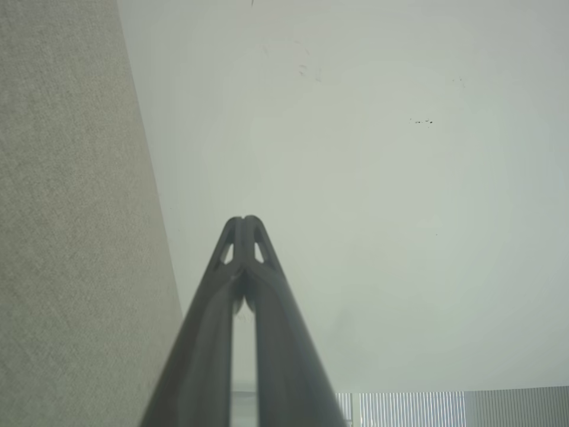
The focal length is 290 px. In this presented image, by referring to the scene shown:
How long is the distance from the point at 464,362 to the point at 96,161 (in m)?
1.216

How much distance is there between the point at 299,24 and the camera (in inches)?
19.13

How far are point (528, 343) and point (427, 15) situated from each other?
3.487 feet

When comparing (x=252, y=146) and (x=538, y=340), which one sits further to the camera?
(x=538, y=340)

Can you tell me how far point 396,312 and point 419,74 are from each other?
0.684m

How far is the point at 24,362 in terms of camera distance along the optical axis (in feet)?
0.522

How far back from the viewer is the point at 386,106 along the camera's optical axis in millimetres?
593

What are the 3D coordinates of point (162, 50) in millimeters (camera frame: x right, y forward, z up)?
(-214, 476, 287)

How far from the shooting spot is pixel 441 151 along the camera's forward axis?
667mm

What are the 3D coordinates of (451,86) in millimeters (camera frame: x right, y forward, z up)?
(323, 584, 247)

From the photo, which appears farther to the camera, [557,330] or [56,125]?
[557,330]

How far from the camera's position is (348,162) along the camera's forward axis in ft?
2.154

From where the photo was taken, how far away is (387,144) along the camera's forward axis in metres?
0.642

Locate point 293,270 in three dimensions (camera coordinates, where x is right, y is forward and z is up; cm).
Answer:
(2.1, 83.0, -16.0)

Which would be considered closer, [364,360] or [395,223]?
[395,223]

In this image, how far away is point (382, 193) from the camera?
717mm

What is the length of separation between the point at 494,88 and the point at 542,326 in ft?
2.662

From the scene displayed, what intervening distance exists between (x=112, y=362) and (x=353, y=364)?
912 mm

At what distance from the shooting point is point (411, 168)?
0.686 metres

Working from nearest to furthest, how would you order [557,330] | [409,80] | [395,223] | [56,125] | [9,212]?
1. [9,212]
2. [56,125]
3. [409,80]
4. [395,223]
5. [557,330]

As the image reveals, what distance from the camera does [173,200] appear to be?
657 mm

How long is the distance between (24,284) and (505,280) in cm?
113.0

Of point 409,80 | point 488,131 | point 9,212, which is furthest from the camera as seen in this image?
point 488,131
